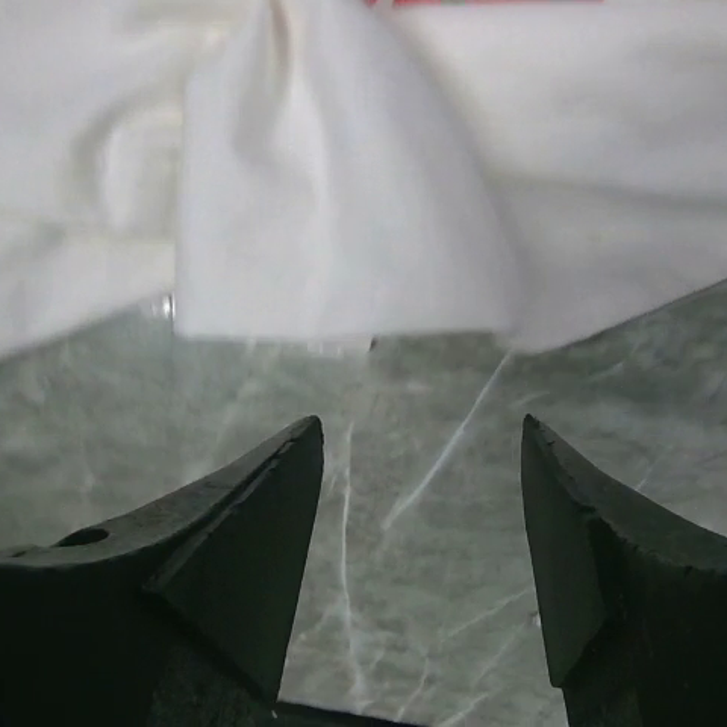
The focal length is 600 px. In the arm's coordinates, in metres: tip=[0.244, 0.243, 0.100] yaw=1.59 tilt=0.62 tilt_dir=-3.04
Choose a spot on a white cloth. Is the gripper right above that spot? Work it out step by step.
White cloth: pixel (535, 173)
Spot straight below the gripper: (443, 353)
Error right in the picture ≈ 0.032 m
Error up in the picture ≈ 0.065 m
Picture right, in the arm's axes = (cos(yaw), sin(yaw)) = (cos(1.59), sin(1.59)) = (-0.019, 1.000)
Picture up, in the arm's axes = (-sin(yaw), cos(yaw)) = (-1.000, -0.019)
Move = error right × picture right + error up × picture up = 0.032 × (-0.019, 1.000) + 0.065 × (-1.000, -0.019) = (-0.066, 0.031) m
Target = tip + move = (0.244, 0.243) + (-0.066, 0.031) = (0.178, 0.274) m
Length of the move = √((-0.066)² + 0.031²) = 0.073 m
Lined up (within 0.02 m)? 0.073 ≥ 0.02, so no
